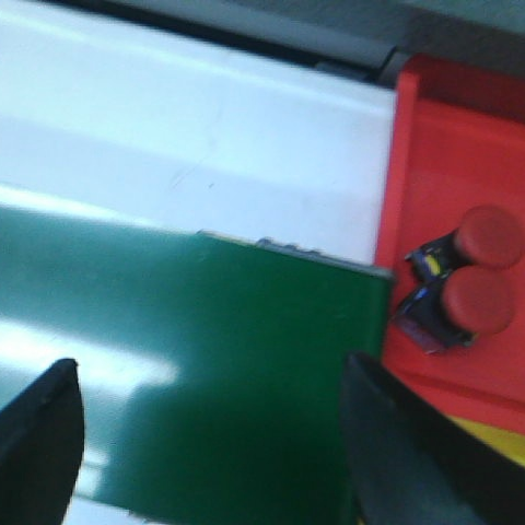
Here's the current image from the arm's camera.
- How much more forward travel do the fingers need to be level with the red button seen at 478,301, in centimeters?
- Estimated 16.3 centimeters.
- lateral delta fingertips to the red tray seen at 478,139
Give it in centimeters.
- Probably 19.5 centimeters right.
- What's the approach distance from the fingertips to the red tray, in centimeters?
- Around 30.9 centimeters to go.
- Where is the red tray vertically relative to where my hand is pointing, in the wrist camera image, in centimeters?
- 0.6 centimeters up in the wrist view.
- Sideways, where's the red button seen at 478,301 compared to the fingertips, in centimeters?
- My estimate is 13.9 centimeters right.
